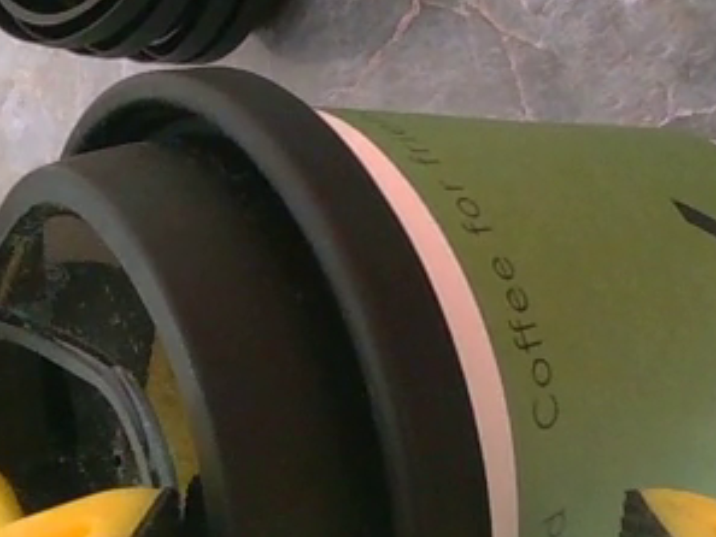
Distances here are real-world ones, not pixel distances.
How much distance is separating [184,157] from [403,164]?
24 mm

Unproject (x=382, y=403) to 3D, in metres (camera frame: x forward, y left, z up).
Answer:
(0.088, -0.002, -0.012)

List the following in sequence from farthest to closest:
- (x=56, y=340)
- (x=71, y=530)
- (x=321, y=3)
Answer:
1. (x=321, y=3)
2. (x=56, y=340)
3. (x=71, y=530)

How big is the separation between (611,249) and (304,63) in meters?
0.181

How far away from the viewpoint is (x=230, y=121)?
10.1 cm

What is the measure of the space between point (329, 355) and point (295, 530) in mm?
16

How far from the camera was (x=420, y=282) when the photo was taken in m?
0.094

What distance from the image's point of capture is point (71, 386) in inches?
5.56

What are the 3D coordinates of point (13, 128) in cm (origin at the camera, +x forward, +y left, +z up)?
(50.6, 18.4, 7.5)

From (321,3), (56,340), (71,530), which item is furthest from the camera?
(321,3)

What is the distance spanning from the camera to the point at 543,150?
0.406 ft

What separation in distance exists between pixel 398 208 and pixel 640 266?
0.119ft

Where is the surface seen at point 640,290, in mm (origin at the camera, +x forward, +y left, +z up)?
(115, -35, -3)

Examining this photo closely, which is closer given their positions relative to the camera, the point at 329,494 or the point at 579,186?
the point at 329,494

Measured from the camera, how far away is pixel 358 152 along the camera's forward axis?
0.336 ft

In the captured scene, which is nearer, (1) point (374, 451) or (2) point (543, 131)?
(1) point (374, 451)

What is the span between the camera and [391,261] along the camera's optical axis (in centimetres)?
9.4

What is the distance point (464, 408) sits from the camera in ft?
0.303

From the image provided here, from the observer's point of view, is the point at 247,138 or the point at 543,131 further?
the point at 543,131

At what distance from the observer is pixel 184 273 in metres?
0.091

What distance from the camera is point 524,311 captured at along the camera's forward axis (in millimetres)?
101

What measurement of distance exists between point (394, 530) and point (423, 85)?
0.164 metres

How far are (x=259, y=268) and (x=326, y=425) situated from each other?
17 millimetres
